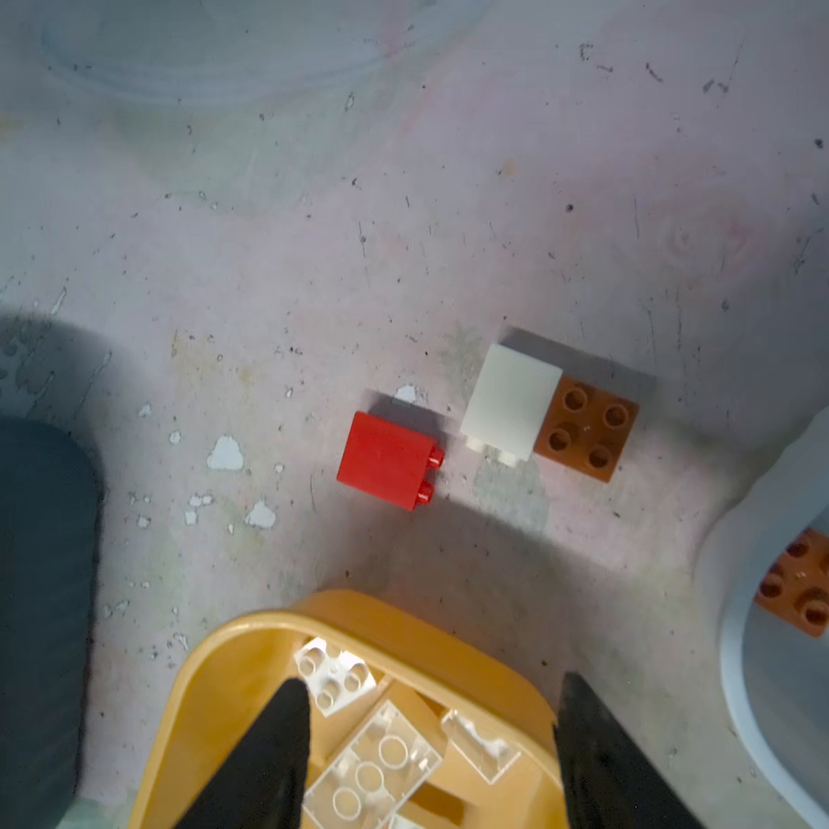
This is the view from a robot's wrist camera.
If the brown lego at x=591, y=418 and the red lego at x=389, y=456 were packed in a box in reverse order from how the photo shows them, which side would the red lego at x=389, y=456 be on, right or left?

Right.

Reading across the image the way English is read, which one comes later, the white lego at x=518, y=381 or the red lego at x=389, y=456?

The white lego.

